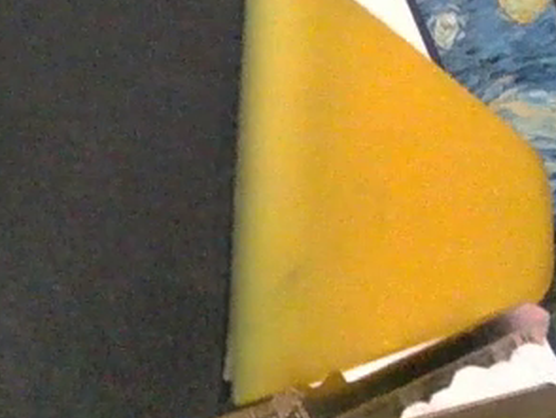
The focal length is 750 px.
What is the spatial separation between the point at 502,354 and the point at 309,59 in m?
0.034

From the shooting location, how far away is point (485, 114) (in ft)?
0.227

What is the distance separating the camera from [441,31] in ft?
0.444

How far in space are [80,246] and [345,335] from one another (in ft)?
0.068

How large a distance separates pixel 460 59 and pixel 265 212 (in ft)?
0.289

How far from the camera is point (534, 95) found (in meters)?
0.121

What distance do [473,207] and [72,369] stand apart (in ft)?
0.121

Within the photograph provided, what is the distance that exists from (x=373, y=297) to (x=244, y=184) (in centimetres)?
1.3

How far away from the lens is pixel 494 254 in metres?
0.068

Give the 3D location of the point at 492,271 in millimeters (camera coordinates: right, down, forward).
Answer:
(19, 6, 67)

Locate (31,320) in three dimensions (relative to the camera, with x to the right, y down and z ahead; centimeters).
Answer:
(-1.8, 0.8, 5.2)

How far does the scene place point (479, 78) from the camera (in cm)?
12.9

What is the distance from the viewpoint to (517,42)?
124mm

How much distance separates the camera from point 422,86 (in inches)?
2.50

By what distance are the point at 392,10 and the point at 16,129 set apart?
0.679 ft

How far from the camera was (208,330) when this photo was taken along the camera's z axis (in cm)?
5.3

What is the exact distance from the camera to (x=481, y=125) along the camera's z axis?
68 millimetres

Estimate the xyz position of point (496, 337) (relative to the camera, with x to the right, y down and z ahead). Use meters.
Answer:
(0.020, 0.012, 0.068)
